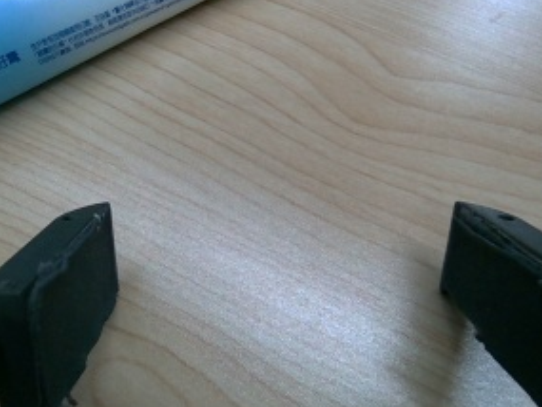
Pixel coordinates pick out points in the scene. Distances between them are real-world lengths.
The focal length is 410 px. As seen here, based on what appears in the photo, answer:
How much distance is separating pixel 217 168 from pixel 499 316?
7.7 cm

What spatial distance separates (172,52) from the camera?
5.55 inches

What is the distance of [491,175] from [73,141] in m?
0.124

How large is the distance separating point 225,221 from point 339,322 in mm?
39

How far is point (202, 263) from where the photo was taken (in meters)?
0.106

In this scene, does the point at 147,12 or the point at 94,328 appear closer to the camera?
the point at 94,328

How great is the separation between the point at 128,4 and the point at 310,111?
0.218 ft

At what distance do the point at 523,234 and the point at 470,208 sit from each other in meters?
0.013

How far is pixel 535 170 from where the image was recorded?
0.409 feet

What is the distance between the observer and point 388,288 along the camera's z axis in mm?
106

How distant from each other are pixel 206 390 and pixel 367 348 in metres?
0.039

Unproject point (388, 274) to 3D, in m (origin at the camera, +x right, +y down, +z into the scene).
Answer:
(0.030, 0.018, 0.107)

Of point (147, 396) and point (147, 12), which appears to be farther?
point (147, 12)

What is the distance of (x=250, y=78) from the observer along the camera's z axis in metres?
0.137

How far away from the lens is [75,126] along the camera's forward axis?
12.4cm

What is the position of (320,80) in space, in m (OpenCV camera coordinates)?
(0.016, -0.040, 0.138)

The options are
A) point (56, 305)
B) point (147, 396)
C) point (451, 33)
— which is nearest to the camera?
point (56, 305)

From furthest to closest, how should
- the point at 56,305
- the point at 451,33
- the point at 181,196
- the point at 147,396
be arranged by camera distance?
the point at 451,33, the point at 181,196, the point at 147,396, the point at 56,305

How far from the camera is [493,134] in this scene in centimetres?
13.0

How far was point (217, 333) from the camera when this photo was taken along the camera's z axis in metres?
0.098

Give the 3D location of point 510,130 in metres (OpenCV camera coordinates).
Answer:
(0.073, -0.022, 0.131)

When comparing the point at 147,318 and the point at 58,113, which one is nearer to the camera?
the point at 147,318

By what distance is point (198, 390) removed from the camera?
3.63 inches
